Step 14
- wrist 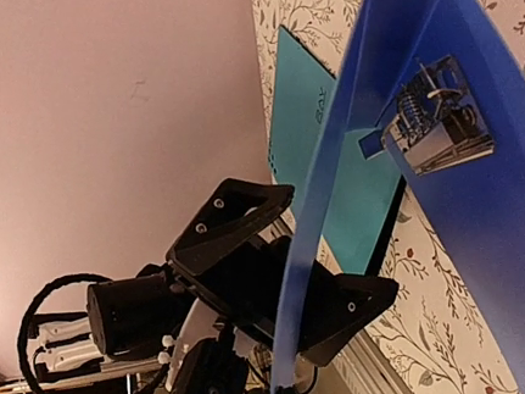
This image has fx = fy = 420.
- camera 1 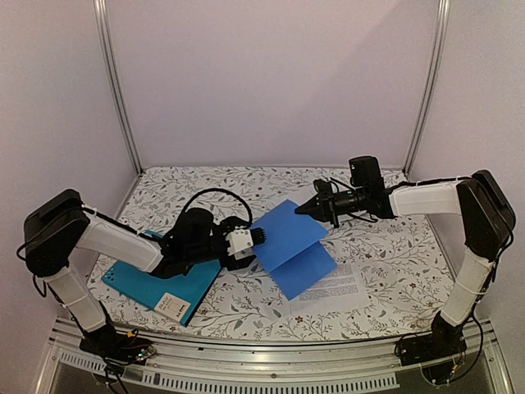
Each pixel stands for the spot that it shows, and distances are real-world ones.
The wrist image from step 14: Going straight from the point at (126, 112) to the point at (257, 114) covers 9 in.
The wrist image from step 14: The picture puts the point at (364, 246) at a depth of 15 in.
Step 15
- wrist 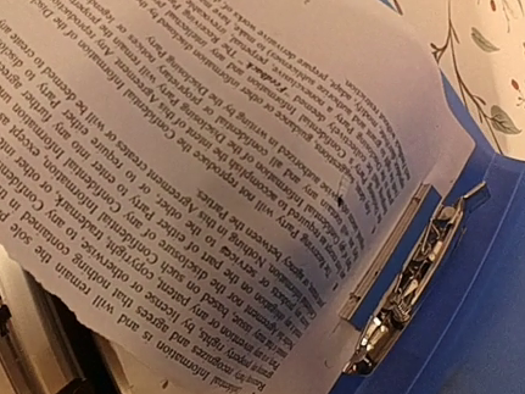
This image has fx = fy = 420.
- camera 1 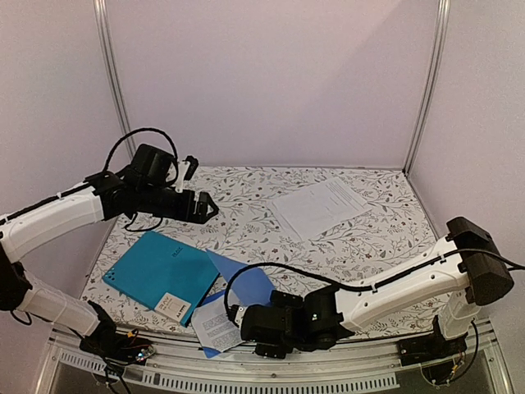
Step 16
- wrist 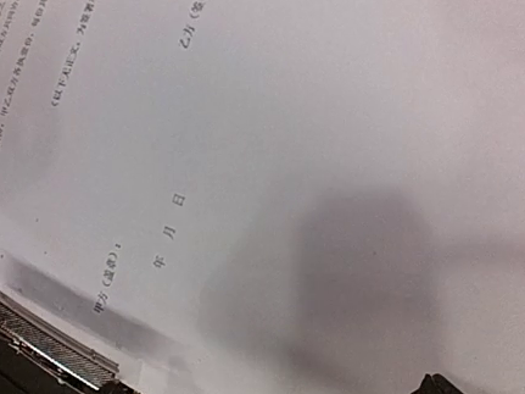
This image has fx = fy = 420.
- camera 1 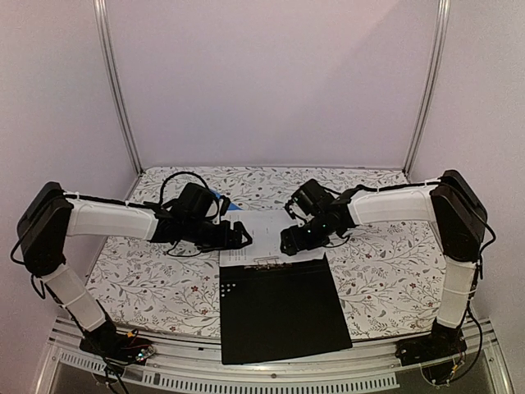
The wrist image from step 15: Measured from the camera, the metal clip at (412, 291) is 6 in away.
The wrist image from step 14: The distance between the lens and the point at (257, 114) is 29 in.
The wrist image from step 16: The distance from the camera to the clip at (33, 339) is 5 in.
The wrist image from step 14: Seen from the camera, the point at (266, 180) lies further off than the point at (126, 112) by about 4 in.
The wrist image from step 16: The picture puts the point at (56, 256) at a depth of 5 in.
